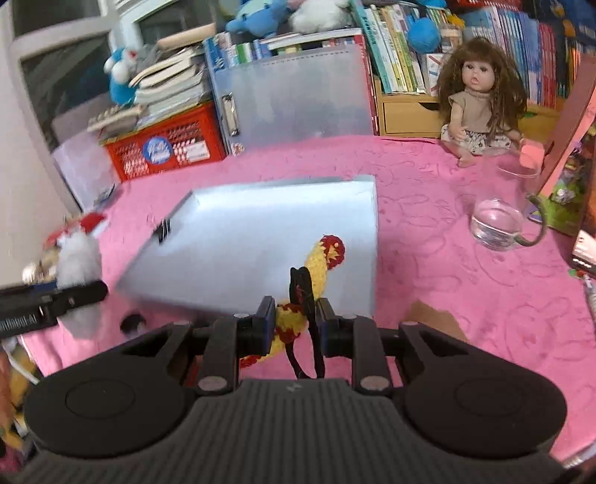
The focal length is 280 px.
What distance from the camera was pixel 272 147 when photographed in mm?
605

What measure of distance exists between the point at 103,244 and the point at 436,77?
0.756m

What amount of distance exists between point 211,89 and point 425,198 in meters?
0.509

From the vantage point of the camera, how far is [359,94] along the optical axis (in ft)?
1.678

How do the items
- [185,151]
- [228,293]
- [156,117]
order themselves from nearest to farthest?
[228,293] → [156,117] → [185,151]

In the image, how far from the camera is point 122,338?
0.267 metres

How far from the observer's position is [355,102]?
20.60 inches

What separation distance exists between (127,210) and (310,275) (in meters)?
0.564

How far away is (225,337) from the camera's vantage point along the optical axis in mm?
79

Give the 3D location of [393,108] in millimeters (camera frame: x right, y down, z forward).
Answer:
(209, -275, 518)

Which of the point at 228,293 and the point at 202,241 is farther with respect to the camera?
the point at 202,241

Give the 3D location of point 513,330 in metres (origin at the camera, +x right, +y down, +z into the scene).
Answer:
(0.199, 0.085, 0.185)

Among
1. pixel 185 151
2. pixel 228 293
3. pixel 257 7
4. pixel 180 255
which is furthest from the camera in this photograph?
pixel 185 151

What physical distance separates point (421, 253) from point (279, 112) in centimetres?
44.4

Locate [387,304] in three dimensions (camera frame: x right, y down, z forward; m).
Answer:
(0.086, 0.062, 0.246)

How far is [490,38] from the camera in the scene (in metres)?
0.355

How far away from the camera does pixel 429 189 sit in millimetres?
375

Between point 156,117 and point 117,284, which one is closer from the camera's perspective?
point 117,284

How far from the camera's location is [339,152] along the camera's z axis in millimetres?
522

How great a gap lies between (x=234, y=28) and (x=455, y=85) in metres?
0.492

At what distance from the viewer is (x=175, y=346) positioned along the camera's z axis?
0.070m

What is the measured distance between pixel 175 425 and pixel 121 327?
0.296 metres

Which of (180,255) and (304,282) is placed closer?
(304,282)
